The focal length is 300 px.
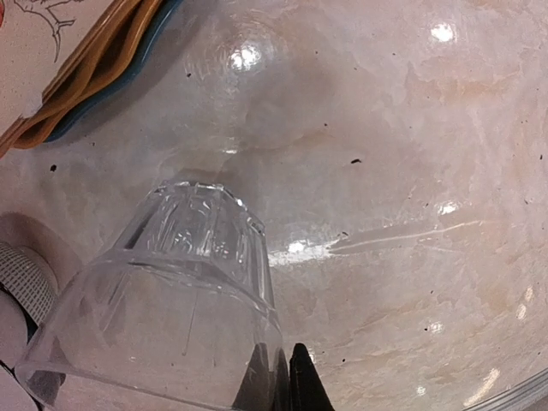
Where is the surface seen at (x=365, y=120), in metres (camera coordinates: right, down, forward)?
(0.043, -0.041, 0.137)

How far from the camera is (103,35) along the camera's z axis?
0.071m

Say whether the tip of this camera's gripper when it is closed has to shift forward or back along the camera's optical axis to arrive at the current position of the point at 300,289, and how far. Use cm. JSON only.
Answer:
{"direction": "forward", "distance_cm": 8.1}

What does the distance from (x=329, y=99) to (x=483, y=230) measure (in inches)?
5.15

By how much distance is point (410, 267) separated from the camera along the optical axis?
0.563 feet

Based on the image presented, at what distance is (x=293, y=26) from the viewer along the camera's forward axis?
0.119 meters

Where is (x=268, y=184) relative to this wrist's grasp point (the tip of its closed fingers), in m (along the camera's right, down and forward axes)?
(-0.004, -0.061, 0.055)

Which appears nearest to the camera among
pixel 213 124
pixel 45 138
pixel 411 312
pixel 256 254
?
pixel 45 138

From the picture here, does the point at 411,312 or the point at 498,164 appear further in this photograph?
the point at 411,312

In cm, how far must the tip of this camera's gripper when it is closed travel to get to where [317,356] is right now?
12.6

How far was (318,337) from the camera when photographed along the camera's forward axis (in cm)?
19.3

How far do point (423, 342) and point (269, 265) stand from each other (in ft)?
0.475

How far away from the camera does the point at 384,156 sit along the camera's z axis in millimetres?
144

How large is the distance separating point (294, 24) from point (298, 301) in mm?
152

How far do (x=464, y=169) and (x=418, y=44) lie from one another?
0.073m

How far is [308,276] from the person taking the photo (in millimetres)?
172

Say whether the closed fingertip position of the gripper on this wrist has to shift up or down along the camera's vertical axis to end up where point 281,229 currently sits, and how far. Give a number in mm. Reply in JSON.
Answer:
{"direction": "up", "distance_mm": 38}

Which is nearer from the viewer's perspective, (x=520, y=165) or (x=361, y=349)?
(x=520, y=165)

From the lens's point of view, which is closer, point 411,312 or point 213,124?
point 213,124

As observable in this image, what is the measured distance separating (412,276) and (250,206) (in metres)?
0.111

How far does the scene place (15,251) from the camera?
5.16 inches

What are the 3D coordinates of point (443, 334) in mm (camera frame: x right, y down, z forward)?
(134, 102, 200)

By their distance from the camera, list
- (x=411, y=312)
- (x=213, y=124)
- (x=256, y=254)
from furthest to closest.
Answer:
1. (x=411, y=312)
2. (x=256, y=254)
3. (x=213, y=124)

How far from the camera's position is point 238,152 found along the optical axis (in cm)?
14.3

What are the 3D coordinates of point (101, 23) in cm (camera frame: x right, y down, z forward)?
(-5.0, -5.3, 6.6)

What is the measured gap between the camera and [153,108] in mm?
132

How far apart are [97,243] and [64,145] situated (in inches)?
2.42
